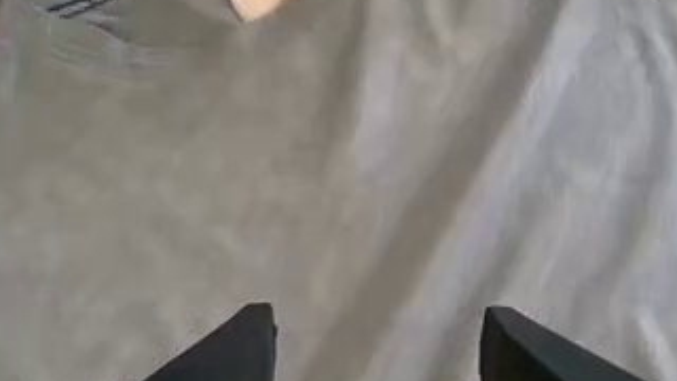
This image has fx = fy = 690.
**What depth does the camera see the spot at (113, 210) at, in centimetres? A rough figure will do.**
26 cm

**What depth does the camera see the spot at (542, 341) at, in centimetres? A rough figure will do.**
9 cm

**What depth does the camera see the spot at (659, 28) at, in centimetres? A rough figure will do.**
35 cm

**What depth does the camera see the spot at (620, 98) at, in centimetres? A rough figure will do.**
32 cm

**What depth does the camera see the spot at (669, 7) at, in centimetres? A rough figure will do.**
35 cm

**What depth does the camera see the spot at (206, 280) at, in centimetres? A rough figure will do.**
25 cm

